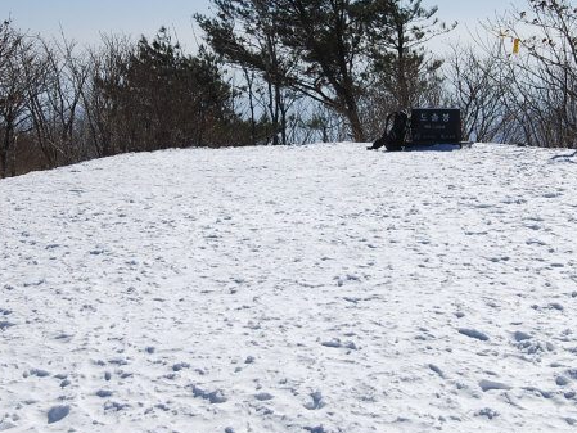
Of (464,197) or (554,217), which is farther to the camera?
(464,197)

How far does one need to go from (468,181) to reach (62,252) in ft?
16.7

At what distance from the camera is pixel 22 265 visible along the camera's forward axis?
212 inches

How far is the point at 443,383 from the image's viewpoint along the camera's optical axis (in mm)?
3209

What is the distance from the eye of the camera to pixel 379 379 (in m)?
3.25

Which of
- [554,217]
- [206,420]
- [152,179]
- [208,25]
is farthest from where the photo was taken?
[208,25]

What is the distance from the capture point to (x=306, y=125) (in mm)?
21596

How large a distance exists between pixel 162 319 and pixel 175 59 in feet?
64.4

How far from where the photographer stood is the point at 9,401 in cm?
316

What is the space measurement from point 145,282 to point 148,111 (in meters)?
16.9

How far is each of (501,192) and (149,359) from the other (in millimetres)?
5056

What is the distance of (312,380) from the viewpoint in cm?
326

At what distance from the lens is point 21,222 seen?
6828 mm

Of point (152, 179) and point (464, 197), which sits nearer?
point (464, 197)

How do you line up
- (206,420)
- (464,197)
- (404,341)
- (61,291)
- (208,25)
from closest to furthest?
(206,420) → (404,341) → (61,291) → (464,197) → (208,25)

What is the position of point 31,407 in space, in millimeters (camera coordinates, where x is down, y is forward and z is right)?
(974, 3111, -1315)

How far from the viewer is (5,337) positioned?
3934mm

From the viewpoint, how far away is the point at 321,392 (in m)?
3.14

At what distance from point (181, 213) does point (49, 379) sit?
12.2 feet

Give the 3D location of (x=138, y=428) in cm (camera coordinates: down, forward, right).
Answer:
(101, 291, -72)

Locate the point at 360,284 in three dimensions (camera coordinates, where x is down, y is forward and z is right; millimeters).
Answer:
(523, 4625, 561)

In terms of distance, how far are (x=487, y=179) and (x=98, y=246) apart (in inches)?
199

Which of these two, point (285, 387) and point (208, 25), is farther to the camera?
point (208, 25)
